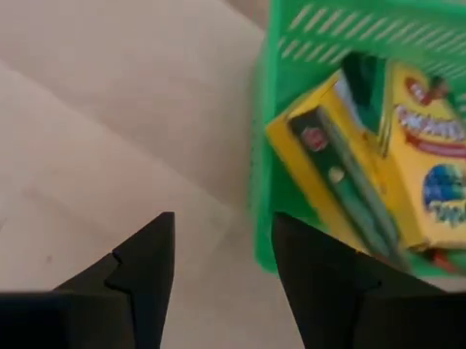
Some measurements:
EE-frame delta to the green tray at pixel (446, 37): right 10 cm, up 6 cm and forward 6 cm
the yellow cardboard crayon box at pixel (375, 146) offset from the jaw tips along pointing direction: 4 cm
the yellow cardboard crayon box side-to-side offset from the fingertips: right 7 cm
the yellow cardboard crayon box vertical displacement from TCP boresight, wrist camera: up 2 cm
